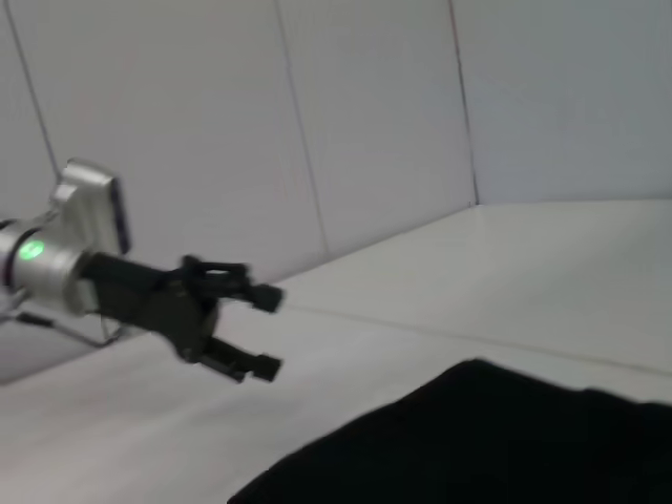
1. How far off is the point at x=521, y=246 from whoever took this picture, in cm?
It's 95.8cm away.
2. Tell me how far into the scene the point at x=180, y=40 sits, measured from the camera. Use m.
Its depth is about 0.889m.
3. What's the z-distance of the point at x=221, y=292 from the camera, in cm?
Roughly 49.4cm from the viewpoint.
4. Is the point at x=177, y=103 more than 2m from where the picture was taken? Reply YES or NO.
NO
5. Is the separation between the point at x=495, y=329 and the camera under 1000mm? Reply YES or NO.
YES
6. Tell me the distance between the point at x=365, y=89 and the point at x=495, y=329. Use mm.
I get 604mm.
